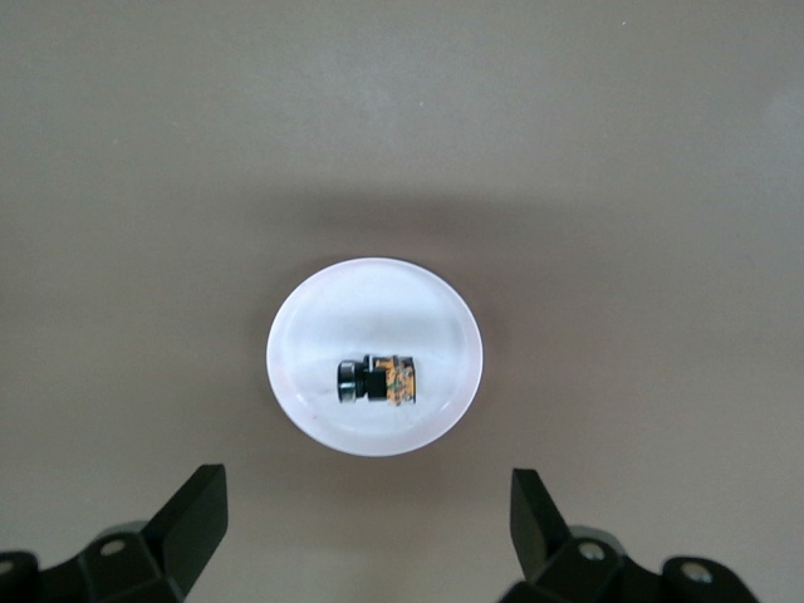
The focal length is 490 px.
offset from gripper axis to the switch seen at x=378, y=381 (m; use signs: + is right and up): [-0.009, -0.035]
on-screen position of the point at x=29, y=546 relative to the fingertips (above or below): below
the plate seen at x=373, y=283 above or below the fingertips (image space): above
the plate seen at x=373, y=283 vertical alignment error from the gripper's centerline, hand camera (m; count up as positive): 0.048
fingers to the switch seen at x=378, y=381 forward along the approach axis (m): 0.246
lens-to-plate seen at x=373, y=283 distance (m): 0.413
